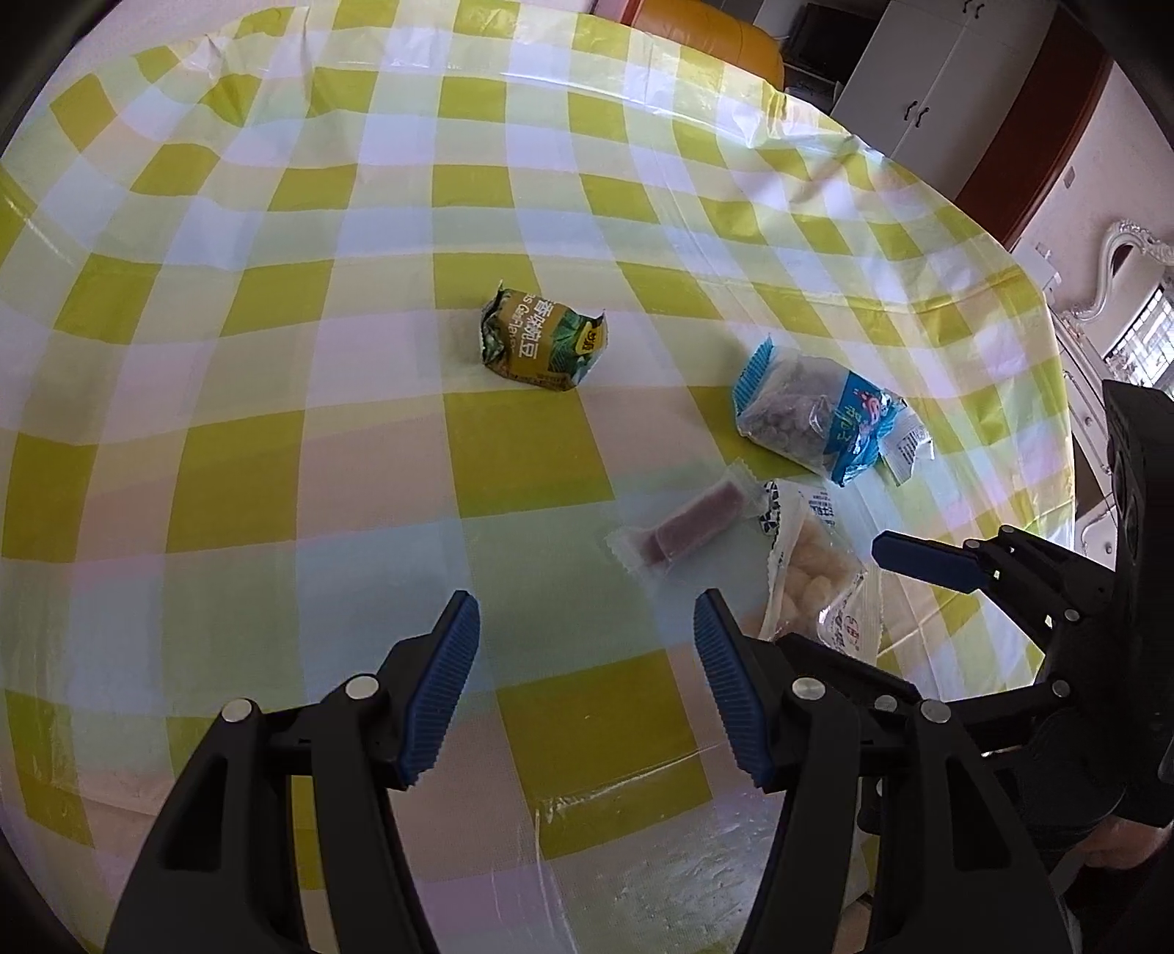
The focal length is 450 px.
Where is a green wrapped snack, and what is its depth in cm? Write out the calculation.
Pixel: (540, 340)
Endpoints: (479, 323), (597, 360)
Apparent size = sqrt((597 - 479)^2 + (360 - 323)^2) = 124 px
True size: about 5.0 cm
Distance = focal length * true size / apparent size = 450 * 5.0 / 124 = 18.1 cm
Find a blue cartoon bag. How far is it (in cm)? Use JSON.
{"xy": [822, 414], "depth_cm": 17.6}
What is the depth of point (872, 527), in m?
0.20
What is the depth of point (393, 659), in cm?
8.5
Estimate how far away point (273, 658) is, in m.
0.10
